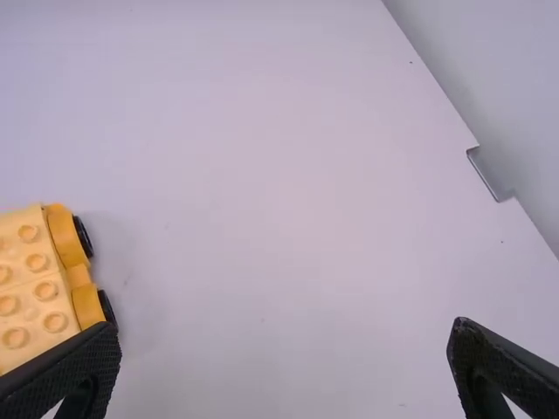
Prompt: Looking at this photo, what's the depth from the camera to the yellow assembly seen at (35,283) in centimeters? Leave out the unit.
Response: 16.5

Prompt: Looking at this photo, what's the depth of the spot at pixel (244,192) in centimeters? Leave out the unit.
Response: 26.4

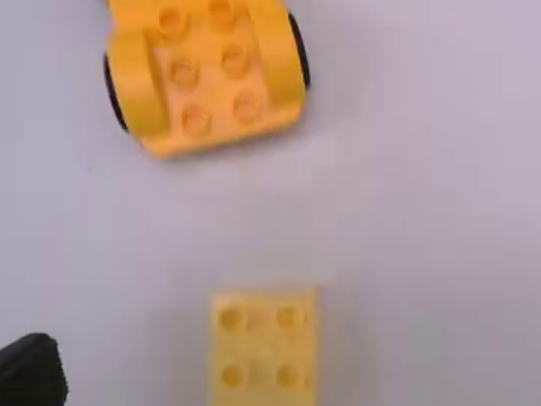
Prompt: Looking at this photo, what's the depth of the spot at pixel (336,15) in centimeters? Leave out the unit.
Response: 20.2

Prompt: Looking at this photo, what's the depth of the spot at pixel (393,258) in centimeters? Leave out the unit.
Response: 19.7

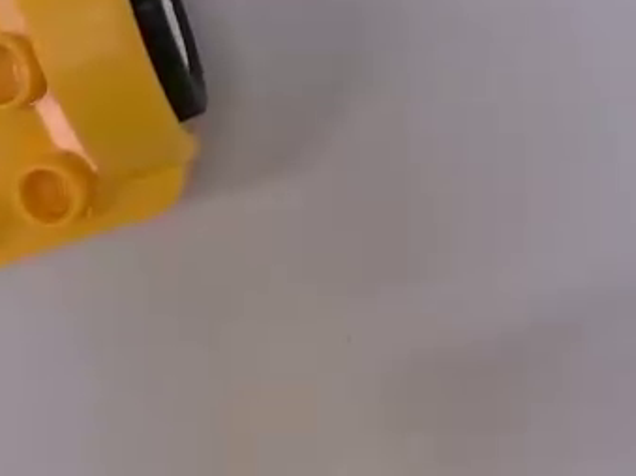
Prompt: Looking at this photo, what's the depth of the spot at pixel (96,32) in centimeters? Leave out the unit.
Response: 7.9

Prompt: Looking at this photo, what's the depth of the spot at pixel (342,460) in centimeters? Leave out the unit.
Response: 13.2

